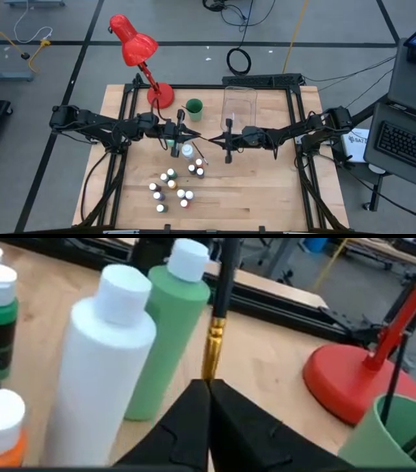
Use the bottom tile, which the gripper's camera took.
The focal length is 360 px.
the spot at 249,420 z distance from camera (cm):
7.9
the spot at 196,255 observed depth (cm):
24.8
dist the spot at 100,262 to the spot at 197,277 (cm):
29.1
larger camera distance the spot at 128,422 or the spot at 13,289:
spot at 128,422
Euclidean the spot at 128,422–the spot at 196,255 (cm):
16.2
